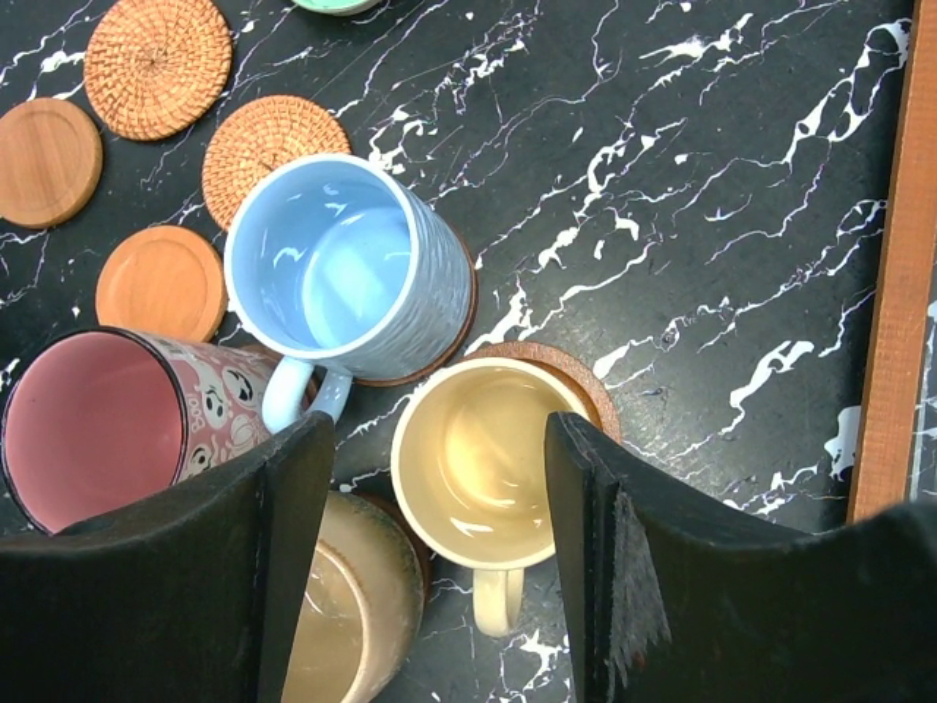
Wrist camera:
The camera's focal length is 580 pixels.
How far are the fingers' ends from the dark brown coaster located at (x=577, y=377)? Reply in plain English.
That's about 6.7 inches.
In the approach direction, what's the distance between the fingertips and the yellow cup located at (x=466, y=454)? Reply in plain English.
2.9 inches forward.
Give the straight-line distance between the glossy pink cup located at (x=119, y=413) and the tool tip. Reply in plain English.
The fingertips are 7.8 inches from the glossy pink cup located at (x=119, y=413).
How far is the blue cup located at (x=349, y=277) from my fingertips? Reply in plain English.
It's 7.8 inches.
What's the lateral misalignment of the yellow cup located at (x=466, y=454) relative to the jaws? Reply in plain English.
Close to 0.3 inches right.
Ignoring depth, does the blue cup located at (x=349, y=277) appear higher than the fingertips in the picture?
Yes.
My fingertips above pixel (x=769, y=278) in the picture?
No.
